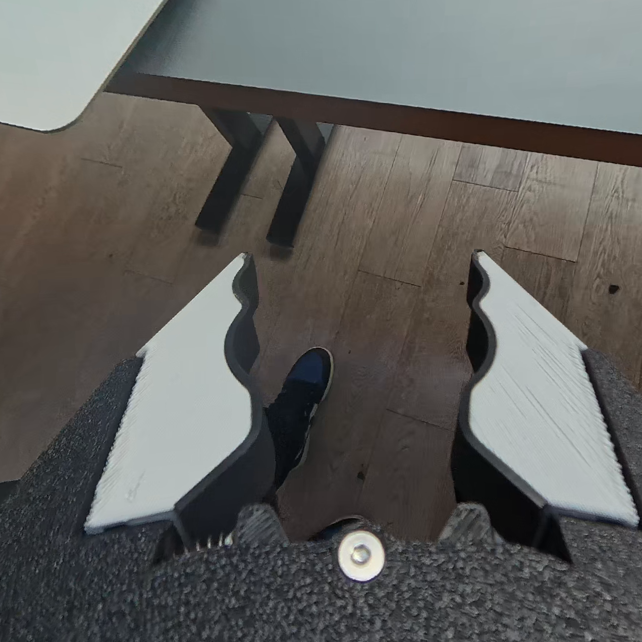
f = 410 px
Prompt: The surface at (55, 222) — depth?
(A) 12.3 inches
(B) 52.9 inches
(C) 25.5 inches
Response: B

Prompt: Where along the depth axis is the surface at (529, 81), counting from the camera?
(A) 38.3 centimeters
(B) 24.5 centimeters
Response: B

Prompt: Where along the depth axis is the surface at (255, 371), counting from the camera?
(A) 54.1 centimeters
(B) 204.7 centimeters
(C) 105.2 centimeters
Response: C

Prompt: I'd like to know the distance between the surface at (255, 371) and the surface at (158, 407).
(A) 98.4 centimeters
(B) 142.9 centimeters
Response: A

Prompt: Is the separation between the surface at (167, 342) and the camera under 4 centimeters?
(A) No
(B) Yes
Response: A

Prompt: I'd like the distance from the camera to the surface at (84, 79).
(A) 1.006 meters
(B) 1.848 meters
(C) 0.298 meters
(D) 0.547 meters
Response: C

